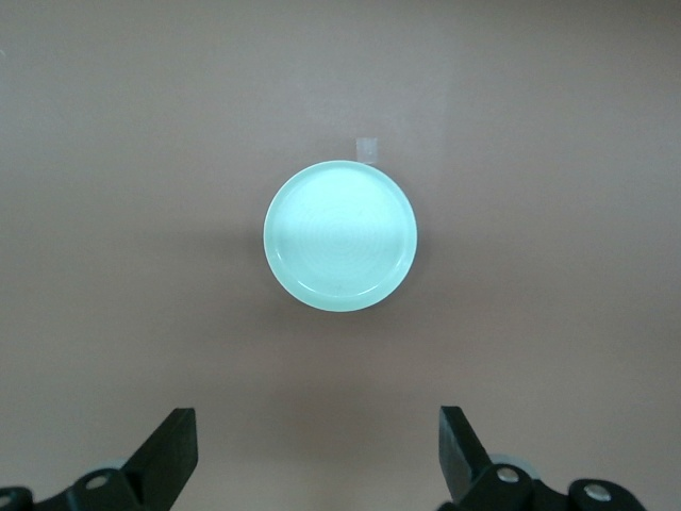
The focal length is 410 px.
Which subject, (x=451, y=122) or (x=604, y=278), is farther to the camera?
(x=604, y=278)

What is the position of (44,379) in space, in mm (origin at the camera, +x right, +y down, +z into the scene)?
(-402, 160, 548)

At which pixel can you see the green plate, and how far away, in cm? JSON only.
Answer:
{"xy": [341, 236], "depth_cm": 51.2}

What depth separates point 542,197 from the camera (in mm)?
505

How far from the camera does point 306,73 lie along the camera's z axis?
0.47 metres

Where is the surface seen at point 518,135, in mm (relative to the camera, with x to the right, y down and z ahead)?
(208, -148, 488)

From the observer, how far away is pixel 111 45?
0.46 m

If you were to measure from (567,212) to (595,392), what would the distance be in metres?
0.26

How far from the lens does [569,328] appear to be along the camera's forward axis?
0.54 meters

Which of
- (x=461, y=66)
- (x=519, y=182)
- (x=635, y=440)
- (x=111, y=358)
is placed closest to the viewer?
(x=461, y=66)

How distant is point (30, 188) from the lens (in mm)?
493

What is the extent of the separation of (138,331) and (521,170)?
525 mm

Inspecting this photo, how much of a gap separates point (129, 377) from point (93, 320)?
89 mm

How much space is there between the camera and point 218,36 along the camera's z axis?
45.9cm

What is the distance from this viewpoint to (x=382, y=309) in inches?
21.02

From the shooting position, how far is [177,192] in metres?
0.50

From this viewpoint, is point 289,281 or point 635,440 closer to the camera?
point 289,281

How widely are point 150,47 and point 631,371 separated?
0.73 m
